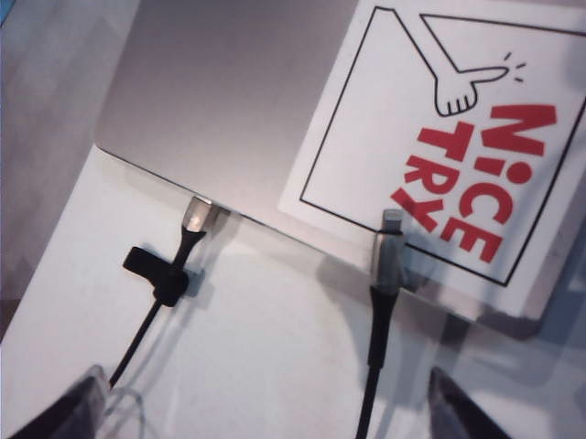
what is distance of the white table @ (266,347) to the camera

7.1 inches

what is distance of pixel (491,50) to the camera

5.2 inches

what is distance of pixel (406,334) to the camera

6.0 inches

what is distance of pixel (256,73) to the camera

7.0 inches

